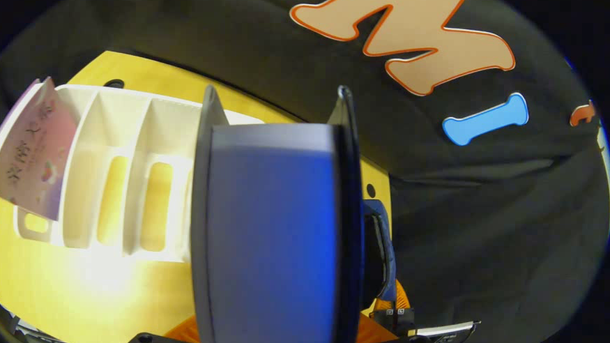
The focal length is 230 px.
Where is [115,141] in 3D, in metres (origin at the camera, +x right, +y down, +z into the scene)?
(-0.345, -0.081, 0.302)

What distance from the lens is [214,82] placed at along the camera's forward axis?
1.702 feet

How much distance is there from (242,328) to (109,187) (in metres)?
0.42

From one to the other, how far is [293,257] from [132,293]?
1.371ft

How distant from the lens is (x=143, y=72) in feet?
1.33

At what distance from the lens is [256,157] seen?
7.4cm

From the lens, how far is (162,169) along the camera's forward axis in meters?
0.38

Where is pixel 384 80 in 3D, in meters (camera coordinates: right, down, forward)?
(0.164, -0.214, 0.404)

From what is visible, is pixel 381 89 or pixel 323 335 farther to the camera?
pixel 381 89

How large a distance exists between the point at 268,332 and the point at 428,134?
642 millimetres

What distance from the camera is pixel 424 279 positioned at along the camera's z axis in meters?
0.70

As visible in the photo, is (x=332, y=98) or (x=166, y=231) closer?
(x=166, y=231)

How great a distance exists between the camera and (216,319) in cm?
5.6

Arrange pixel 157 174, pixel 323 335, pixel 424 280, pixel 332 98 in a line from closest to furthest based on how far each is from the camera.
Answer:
pixel 323 335 → pixel 157 174 → pixel 332 98 → pixel 424 280

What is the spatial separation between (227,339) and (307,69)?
1.569ft

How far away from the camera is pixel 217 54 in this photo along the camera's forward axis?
39.8 cm

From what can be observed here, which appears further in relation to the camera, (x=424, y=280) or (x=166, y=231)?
(x=424, y=280)

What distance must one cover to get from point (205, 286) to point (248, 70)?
0.50 metres

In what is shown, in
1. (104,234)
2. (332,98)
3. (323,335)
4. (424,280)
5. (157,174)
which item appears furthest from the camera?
(424,280)

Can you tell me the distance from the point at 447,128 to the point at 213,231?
0.62 m

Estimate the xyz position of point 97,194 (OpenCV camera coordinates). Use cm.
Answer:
(-38.2, 3.2, 27.9)

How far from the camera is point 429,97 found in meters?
0.41

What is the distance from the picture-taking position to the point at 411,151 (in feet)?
2.16
